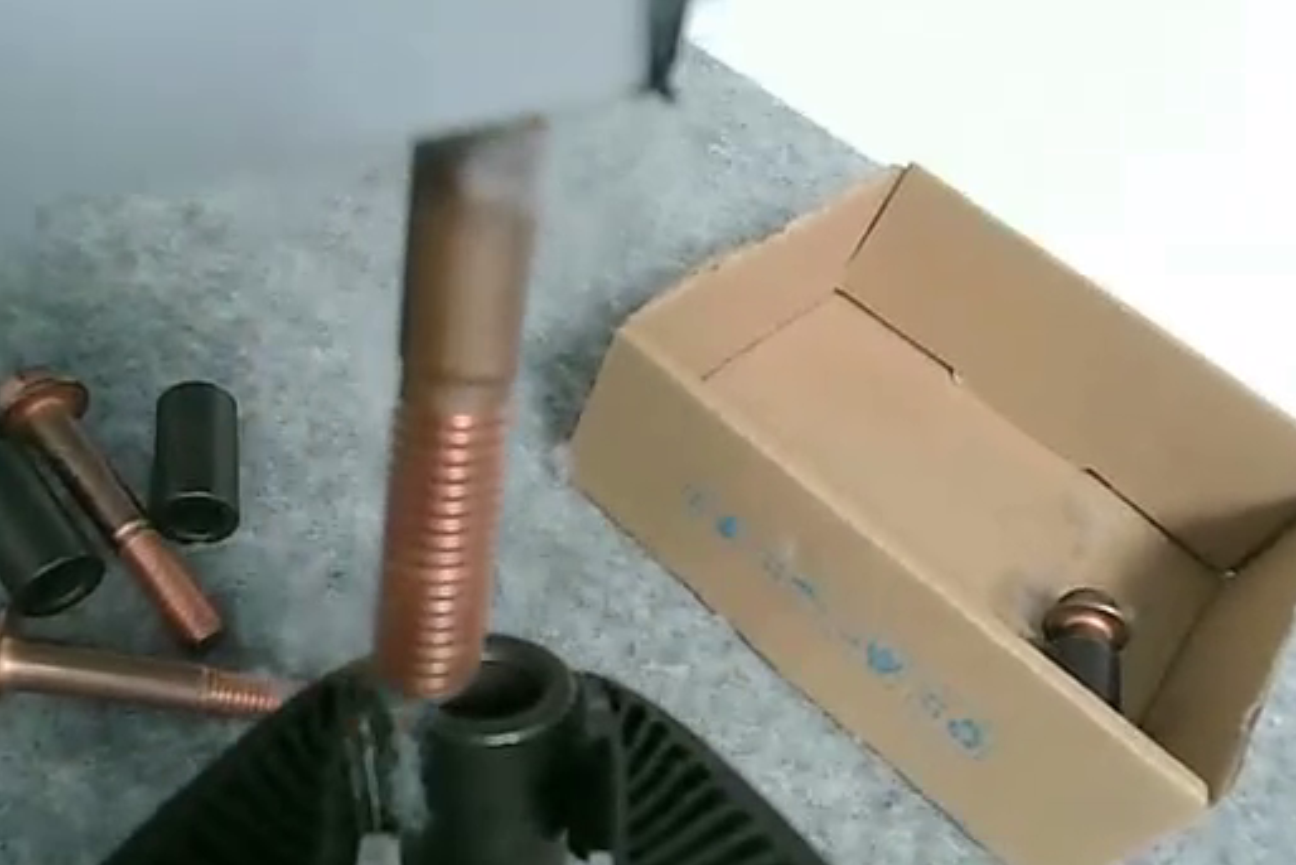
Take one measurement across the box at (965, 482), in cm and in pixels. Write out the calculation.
Real size ≈ 16.5 cm
Edge pixels: (712, 265), (1251, 728)
Size in pixels = sqrt((1251 - 712)^2 + (728 - 265)^2) = 711 px
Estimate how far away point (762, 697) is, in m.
0.28
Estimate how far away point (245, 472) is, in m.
0.27
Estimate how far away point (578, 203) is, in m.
0.40
